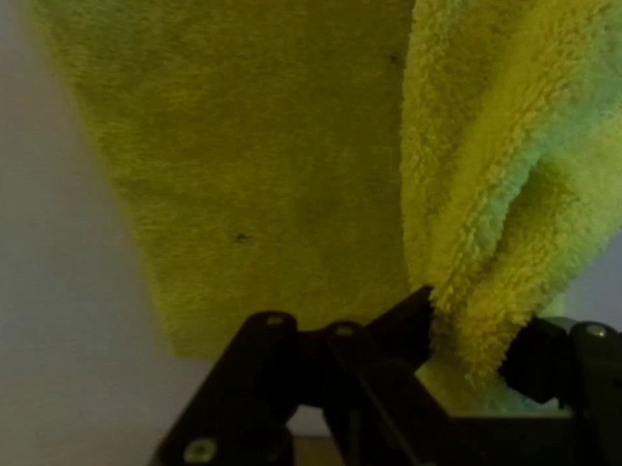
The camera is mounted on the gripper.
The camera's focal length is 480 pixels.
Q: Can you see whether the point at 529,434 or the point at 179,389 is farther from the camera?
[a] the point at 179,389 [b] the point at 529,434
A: [a] the point at 179,389
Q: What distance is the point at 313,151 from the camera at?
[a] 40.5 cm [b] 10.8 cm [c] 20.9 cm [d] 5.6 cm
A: [c] 20.9 cm
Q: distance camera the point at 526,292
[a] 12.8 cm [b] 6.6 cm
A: [a] 12.8 cm
